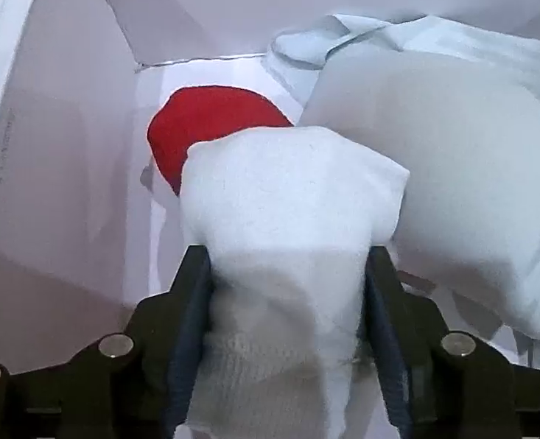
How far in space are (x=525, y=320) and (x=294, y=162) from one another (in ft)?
0.30

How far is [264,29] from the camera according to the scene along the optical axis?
21.9 centimetres

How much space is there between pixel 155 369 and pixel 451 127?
4.53 inches

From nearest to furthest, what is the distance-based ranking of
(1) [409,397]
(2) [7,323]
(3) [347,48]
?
(1) [409,397]
(2) [7,323]
(3) [347,48]

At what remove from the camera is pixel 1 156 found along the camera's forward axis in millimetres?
111

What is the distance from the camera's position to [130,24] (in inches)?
8.15

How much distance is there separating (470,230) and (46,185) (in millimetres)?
135

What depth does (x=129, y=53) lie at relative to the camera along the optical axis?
22.5 cm

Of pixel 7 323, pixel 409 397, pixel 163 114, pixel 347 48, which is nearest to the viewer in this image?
pixel 409 397

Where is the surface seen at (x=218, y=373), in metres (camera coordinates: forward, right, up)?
(0.101, -0.012, -0.036)

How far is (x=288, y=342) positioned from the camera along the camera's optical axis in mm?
100

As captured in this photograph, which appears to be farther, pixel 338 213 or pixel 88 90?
pixel 88 90

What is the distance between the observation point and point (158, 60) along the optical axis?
0.776 ft

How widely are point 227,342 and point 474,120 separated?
0.10 metres

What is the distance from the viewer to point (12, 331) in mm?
111

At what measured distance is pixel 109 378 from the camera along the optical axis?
7.3 cm

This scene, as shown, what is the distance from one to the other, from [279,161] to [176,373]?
2.28 inches

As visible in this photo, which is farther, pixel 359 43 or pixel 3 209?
pixel 359 43

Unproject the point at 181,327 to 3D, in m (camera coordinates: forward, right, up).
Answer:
(0.087, -0.017, -0.022)

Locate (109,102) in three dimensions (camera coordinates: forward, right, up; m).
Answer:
(0.197, -0.075, 0.052)

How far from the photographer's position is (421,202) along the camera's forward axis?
0.14 m

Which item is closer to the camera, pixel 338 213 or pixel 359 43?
pixel 338 213

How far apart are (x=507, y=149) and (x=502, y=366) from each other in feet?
0.27
